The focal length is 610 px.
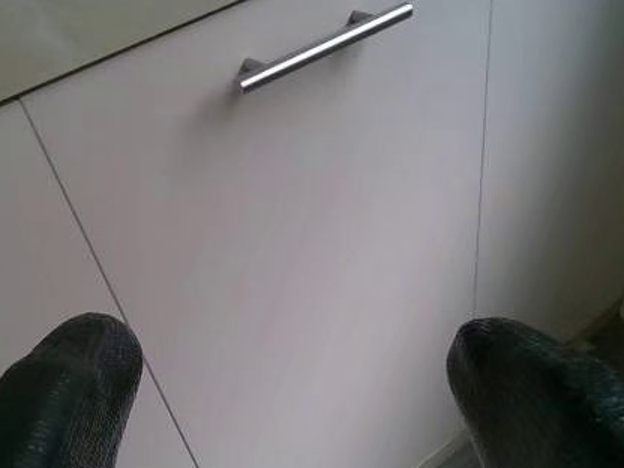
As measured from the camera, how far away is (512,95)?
0.61m

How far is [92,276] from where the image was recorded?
400mm

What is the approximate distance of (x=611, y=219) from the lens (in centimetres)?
89.9

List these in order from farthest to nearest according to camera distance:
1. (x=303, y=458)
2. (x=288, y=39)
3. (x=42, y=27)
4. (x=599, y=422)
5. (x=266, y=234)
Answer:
(x=303, y=458), (x=266, y=234), (x=288, y=39), (x=42, y=27), (x=599, y=422)

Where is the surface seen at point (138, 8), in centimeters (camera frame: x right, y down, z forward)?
(-9.8, -12.7, 34.4)

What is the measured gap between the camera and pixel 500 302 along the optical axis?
80.5 centimetres

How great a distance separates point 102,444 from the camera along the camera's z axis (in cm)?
7.9

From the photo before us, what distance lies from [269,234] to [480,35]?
0.821 feet

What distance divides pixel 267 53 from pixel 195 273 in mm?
167

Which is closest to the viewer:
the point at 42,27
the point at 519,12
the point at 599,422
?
the point at 599,422

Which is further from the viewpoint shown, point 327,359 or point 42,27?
point 327,359

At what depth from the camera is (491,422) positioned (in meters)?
0.09

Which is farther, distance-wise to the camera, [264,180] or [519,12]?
[519,12]

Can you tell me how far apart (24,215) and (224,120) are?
0.470 ft

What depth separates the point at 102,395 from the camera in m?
0.08

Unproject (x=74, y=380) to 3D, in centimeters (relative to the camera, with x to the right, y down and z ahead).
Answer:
(-2.9, 1.8, 7.2)

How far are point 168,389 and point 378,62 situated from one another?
12.18 inches

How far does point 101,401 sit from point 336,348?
1.807 feet

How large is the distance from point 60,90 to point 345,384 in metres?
0.45

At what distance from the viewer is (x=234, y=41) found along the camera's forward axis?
0.39 m

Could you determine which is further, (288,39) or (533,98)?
(533,98)

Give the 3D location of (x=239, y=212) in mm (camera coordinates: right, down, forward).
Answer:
(-55, -16, 457)

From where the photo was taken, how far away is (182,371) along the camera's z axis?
0.49m
